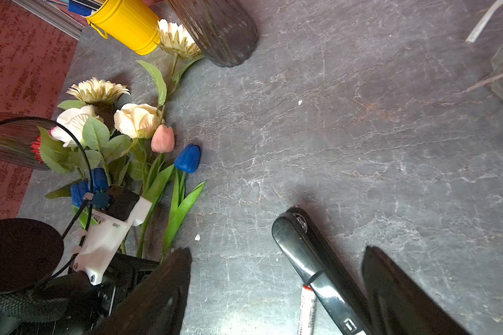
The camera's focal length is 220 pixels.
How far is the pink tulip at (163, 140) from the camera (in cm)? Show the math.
Physical size ≈ 4.3 cm
Edges: (161, 152), (166, 126)
Apparent size = √((166 − 161)² + (152 − 126)²) = 26 px
Distance = focal length × physical size / apparent size = 220 × 4.3 / 26 = 36.4 cm
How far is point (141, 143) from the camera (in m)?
0.394
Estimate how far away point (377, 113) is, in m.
0.288
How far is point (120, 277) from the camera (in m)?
0.241
